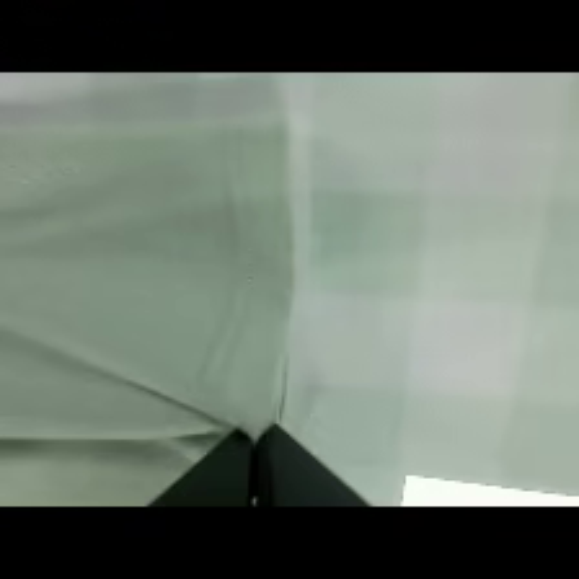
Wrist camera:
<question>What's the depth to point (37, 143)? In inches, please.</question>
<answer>About 8.9 in.</answer>
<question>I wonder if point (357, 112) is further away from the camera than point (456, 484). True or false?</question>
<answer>False.</answer>
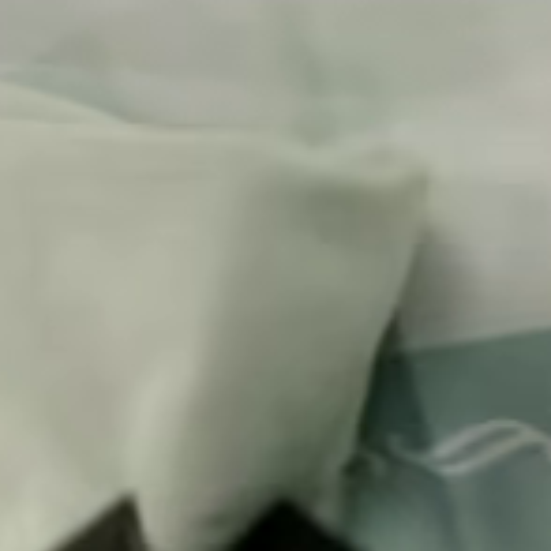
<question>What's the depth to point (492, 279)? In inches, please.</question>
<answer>About 5.8 in.</answer>
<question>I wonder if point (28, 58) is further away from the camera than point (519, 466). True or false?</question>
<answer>True.</answer>
